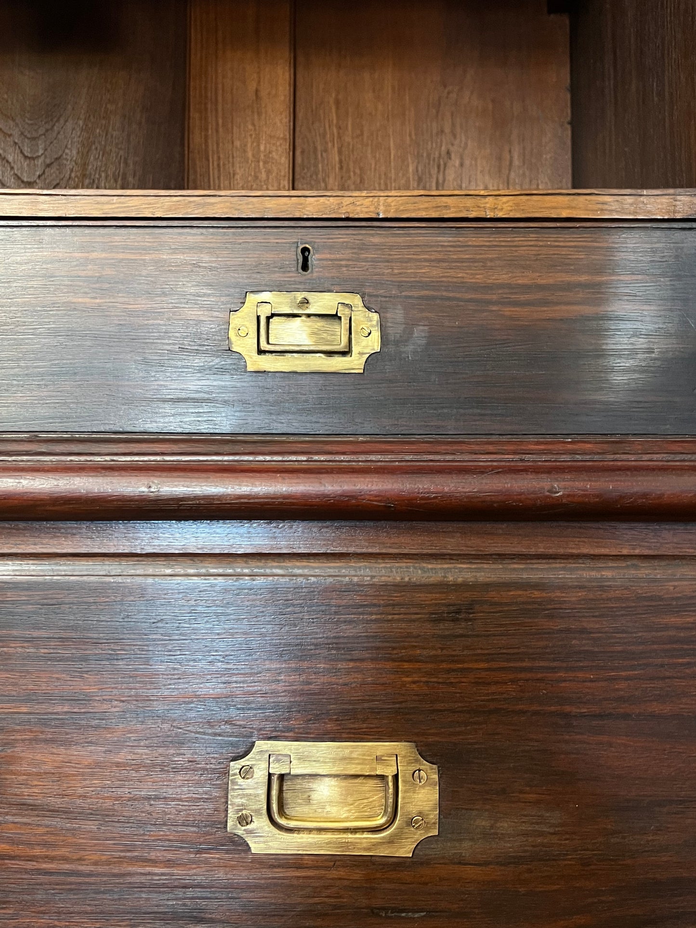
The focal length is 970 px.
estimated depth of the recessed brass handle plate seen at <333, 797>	49.5 cm.
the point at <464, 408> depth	52.2 cm.
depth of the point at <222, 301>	52.0 cm.
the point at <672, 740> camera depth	49.0 cm.
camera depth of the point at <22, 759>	48.8 cm.
